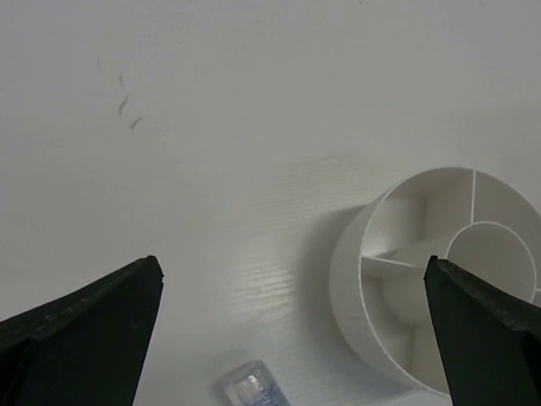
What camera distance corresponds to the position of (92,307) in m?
0.11

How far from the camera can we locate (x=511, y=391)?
8.3cm

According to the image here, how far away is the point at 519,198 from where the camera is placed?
306mm

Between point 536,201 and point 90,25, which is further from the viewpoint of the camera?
point 536,201

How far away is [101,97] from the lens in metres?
0.37

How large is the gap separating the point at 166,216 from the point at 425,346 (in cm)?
21.2

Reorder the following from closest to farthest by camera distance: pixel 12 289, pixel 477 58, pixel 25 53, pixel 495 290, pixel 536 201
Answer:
pixel 495 290
pixel 12 289
pixel 25 53
pixel 536 201
pixel 477 58

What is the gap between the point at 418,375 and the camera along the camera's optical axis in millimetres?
308

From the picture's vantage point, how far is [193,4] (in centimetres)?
40.3

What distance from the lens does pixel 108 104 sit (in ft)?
1.22

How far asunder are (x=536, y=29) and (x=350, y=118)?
24.2 centimetres

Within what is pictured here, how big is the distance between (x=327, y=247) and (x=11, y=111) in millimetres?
257

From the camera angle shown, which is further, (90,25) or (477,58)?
(477,58)

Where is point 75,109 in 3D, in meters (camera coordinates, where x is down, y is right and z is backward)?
(-0.071, -0.147, -0.366)

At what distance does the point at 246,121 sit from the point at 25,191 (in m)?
0.17

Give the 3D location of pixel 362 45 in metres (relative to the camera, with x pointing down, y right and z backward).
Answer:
(-0.144, 0.085, -0.421)

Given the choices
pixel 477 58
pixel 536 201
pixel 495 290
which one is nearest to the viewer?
pixel 495 290

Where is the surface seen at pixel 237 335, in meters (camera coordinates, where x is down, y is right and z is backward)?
(0.097, -0.024, -0.342)

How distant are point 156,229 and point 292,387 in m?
0.15

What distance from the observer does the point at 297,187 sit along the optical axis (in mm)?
378

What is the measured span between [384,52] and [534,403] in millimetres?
394

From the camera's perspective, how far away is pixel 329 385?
343 mm

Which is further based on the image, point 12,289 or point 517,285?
point 12,289
